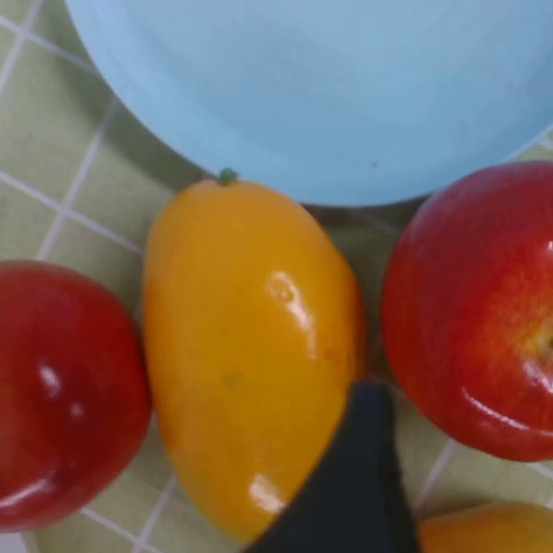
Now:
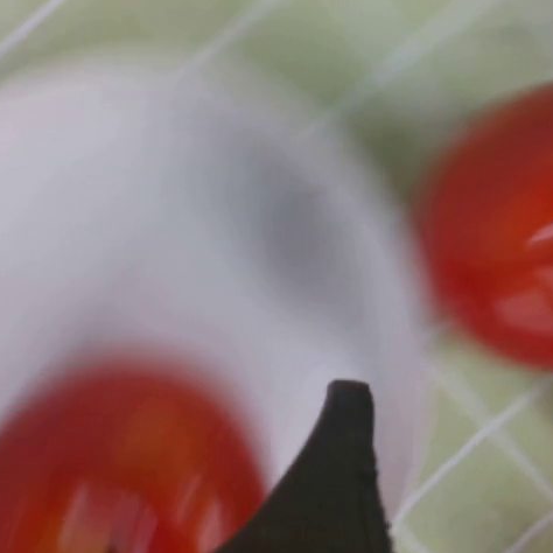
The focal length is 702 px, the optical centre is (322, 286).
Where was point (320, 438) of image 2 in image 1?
on the gripper
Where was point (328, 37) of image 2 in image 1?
out of view
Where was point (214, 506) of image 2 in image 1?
out of view
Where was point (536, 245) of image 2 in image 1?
out of view
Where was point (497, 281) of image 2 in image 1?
out of view
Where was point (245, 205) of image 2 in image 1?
out of view
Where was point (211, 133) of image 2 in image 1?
out of view
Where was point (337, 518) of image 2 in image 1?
on the gripper
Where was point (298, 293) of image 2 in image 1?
out of view
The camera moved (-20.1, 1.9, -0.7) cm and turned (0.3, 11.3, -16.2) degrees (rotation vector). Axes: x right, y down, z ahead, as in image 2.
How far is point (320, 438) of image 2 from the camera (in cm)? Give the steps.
Match in image 1: it moves with the camera, so can't triangulate
Depth by eye ≈ 9.0 cm
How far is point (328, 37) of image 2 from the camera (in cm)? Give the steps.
Match in image 1: out of view, so can't triangulate
Depth by eye ≈ 23.2 cm
